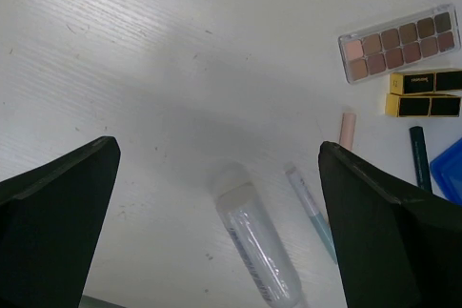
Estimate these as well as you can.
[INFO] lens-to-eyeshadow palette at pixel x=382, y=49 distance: 0.388m.
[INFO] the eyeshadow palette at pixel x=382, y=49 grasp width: 0.050m.
